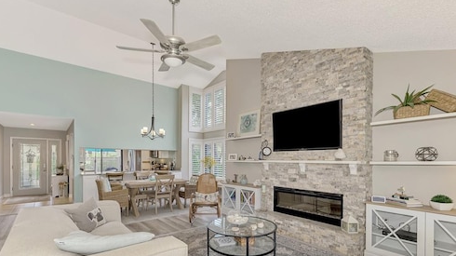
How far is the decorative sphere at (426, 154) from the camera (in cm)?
268.7
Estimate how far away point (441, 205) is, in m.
2.512
